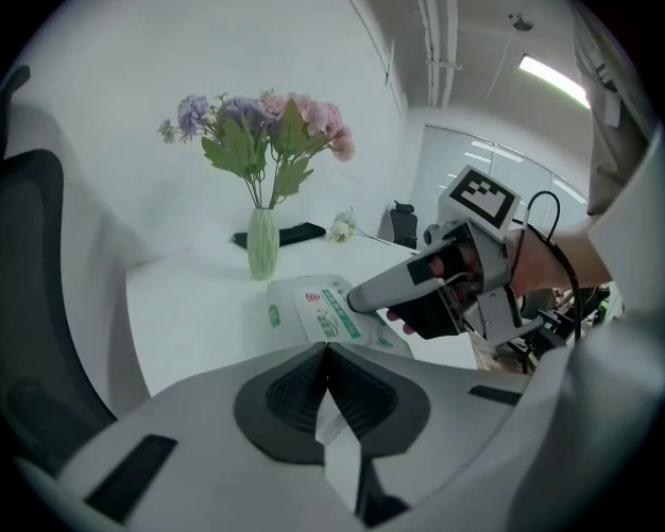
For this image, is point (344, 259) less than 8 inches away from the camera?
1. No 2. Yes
1

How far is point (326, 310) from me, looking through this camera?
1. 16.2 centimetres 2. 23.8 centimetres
1

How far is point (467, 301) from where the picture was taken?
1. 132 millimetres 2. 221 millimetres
1

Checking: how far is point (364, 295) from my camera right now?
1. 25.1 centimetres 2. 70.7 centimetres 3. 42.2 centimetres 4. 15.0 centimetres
4

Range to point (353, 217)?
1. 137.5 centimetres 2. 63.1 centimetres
2

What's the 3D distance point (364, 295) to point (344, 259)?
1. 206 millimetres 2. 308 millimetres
2

